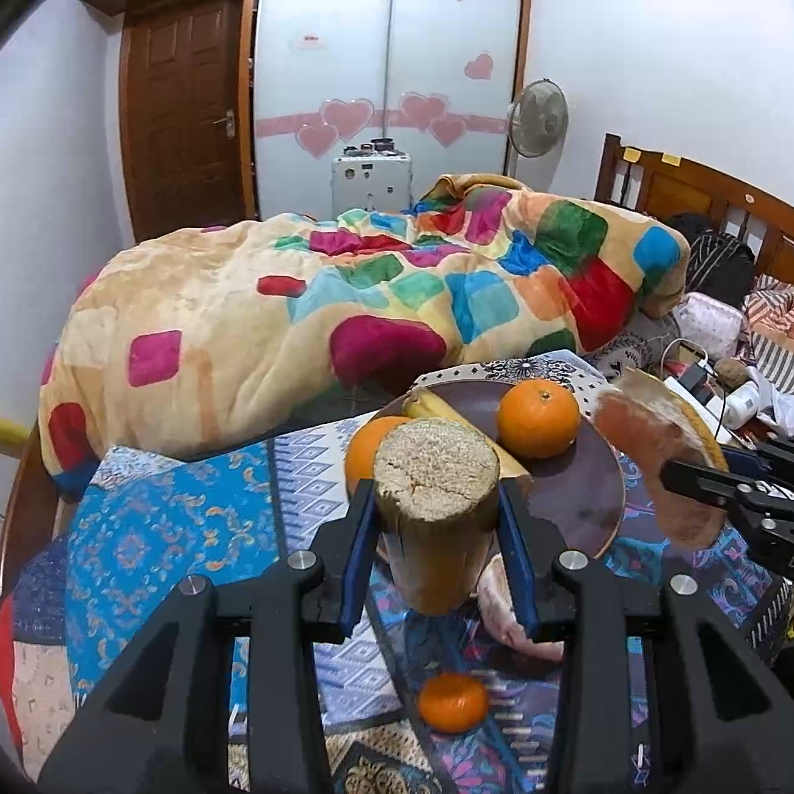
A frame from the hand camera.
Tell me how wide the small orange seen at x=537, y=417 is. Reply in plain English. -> The small orange seen at x=537, y=417 is roughly 6.2 cm across.
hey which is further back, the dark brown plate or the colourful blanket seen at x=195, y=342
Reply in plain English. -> Between the dark brown plate and the colourful blanket seen at x=195, y=342, the more distant from the lens is the colourful blanket.
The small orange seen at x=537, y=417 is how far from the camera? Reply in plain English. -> From the lens, the small orange seen at x=537, y=417 is about 25.6 cm away.
